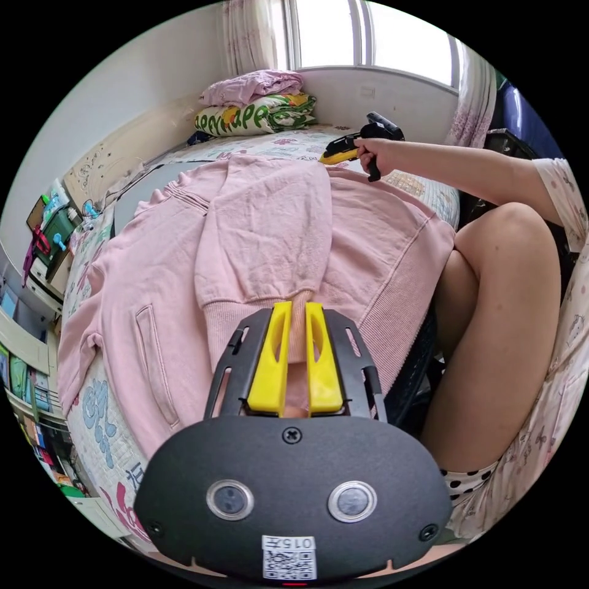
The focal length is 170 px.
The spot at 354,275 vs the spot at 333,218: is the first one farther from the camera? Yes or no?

no

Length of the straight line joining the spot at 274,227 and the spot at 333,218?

I'd say 10.1 cm.

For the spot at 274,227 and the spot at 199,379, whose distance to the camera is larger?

It's the spot at 274,227.

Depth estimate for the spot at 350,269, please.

23.0 cm, roughly.

